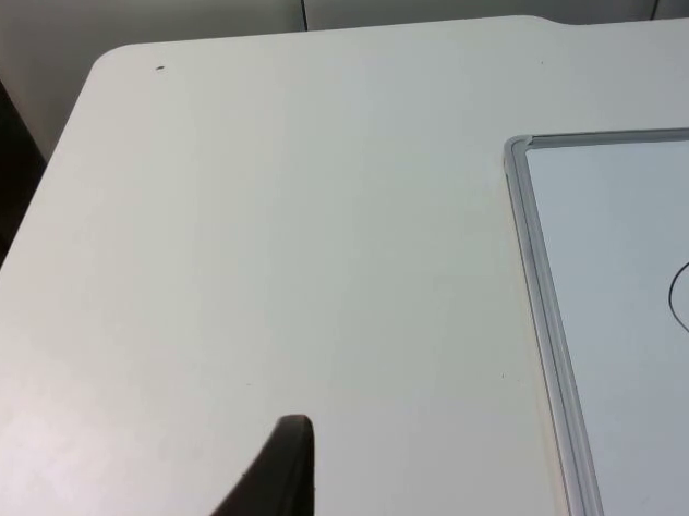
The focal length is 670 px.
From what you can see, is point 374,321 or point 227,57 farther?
point 227,57

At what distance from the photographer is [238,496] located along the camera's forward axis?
8.3cm

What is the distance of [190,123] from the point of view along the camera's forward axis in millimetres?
658

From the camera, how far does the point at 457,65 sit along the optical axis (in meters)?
0.69

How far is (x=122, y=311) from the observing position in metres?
0.50

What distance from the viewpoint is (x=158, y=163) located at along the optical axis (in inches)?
24.31

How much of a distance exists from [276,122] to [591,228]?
30.7 centimetres

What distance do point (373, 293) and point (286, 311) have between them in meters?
0.07

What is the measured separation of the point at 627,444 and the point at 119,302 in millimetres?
363

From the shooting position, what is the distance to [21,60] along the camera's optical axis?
2.839 feet

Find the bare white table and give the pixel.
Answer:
[266,235]

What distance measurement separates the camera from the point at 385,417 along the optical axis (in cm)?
42.3

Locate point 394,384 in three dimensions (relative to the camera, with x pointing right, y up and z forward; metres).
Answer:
(0.033, -0.084, 0.438)

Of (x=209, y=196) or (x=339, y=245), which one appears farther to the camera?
(x=209, y=196)

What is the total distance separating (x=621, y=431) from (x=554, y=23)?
48.4 centimetres

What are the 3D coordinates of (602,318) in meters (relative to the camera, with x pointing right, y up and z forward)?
(0.174, -0.041, 0.453)

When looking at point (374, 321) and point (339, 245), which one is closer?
point (374, 321)

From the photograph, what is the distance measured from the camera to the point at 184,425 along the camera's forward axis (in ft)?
1.42
